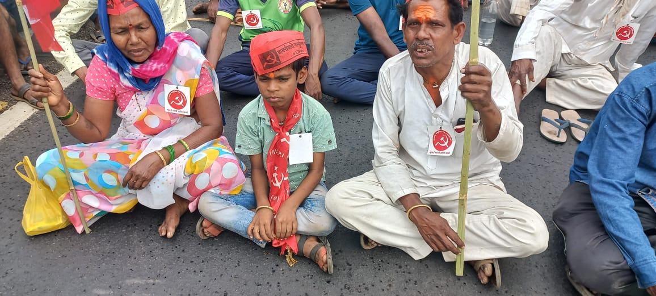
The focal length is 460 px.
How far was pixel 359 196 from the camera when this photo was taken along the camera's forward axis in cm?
219

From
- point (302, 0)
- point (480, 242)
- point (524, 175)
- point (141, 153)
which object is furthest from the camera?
point (302, 0)

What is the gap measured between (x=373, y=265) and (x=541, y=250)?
0.76 m

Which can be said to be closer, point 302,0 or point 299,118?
point 299,118

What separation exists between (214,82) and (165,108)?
0.30m

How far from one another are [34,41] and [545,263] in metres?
4.96

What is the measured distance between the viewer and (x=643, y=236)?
1.84 meters

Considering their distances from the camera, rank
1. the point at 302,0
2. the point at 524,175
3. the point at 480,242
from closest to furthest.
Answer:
1. the point at 480,242
2. the point at 524,175
3. the point at 302,0

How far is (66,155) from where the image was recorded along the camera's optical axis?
228cm

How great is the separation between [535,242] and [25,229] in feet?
8.06

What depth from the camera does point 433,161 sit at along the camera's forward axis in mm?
2215

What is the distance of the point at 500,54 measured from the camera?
173 inches

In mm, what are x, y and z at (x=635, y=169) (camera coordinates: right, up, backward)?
(1309, -89, -1954)

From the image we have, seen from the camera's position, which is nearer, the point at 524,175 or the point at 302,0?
the point at 524,175

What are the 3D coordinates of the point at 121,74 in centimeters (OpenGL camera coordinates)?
(-105, 37, -233)

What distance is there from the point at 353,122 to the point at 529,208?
1.61 m

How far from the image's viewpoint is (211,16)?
4688 millimetres

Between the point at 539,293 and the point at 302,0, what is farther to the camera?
the point at 302,0

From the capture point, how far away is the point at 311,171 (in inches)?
91.7

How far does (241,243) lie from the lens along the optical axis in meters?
2.37

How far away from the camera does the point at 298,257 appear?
227 centimetres

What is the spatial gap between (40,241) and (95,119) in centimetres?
68

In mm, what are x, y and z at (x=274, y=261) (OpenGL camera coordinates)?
(-260, -557, -2254)
